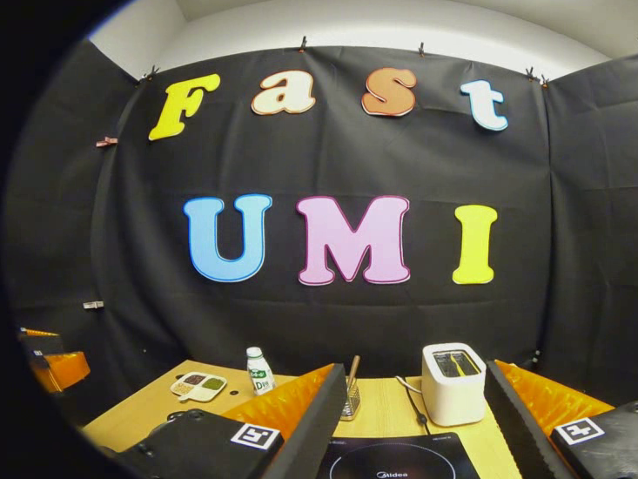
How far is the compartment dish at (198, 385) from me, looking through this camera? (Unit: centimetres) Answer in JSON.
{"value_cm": 71}

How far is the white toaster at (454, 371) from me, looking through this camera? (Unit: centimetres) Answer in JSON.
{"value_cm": 49}

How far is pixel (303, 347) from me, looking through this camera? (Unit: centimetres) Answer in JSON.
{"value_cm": 92}

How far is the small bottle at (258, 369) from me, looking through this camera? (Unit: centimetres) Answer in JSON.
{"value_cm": 62}

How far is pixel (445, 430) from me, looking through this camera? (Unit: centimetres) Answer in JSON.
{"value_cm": 44}

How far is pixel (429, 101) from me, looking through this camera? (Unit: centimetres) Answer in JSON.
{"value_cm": 94}

